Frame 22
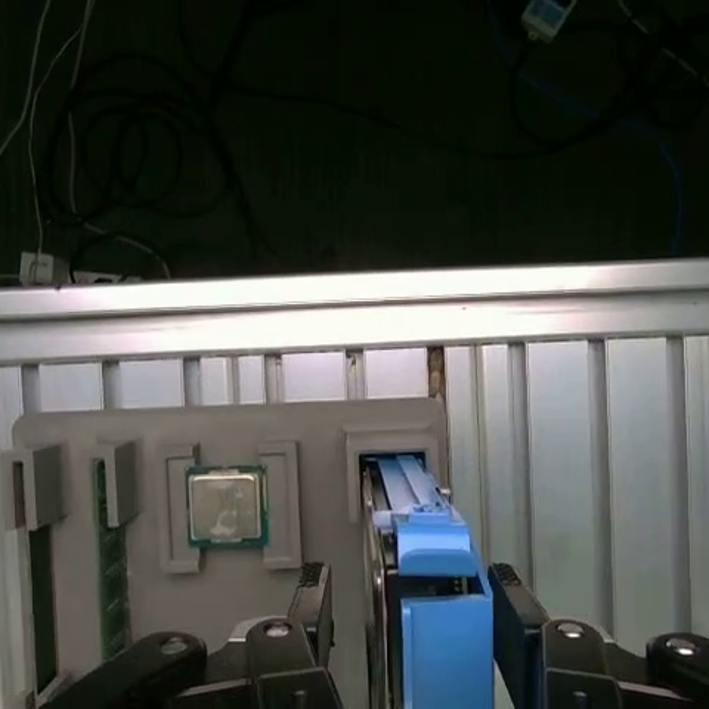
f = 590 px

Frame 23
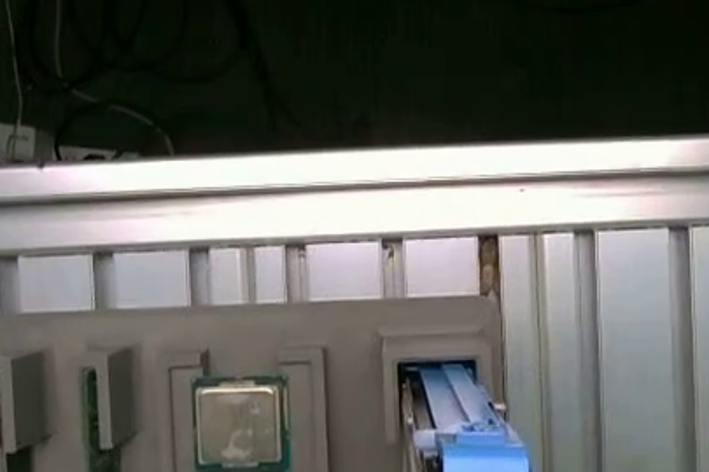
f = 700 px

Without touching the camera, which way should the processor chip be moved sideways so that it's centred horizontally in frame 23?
right
